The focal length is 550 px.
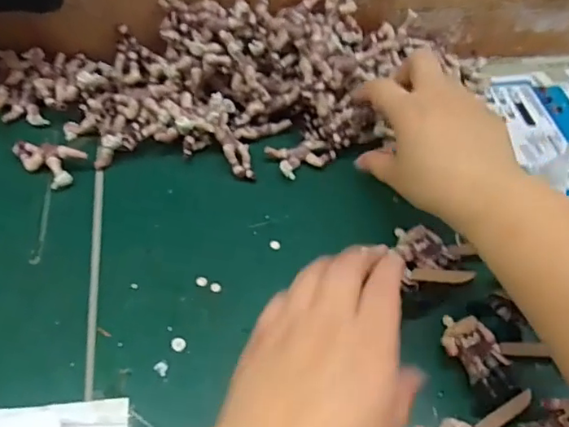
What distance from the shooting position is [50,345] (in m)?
0.344

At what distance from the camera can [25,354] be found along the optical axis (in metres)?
0.339

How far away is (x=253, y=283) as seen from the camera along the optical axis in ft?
1.263

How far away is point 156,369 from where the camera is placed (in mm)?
341

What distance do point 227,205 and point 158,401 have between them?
15.7 cm

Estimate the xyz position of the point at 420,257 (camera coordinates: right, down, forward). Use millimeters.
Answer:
(97, 31, 392)

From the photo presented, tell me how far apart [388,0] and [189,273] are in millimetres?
306

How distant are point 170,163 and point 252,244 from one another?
0.344ft

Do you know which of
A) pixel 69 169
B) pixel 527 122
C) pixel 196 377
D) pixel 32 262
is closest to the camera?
pixel 196 377

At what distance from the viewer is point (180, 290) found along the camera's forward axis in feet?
1.236

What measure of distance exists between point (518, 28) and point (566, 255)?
35.7 centimetres

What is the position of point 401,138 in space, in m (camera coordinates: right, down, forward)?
(0.078, -0.050, 0.366)

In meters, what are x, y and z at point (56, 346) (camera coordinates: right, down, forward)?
(-0.142, 0.083, 0.345)

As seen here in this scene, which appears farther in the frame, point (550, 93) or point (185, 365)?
point (550, 93)

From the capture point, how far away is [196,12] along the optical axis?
0.443 metres

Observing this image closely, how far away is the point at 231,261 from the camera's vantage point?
396mm

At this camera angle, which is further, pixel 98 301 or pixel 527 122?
pixel 527 122

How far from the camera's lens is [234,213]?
42.4 cm

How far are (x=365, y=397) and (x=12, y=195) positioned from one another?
309 mm

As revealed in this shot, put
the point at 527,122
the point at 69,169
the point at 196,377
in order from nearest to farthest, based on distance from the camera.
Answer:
the point at 196,377
the point at 69,169
the point at 527,122

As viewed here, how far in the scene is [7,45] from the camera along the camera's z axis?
17.97 inches

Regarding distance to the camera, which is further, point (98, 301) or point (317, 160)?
point (317, 160)

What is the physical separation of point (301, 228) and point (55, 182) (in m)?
0.188
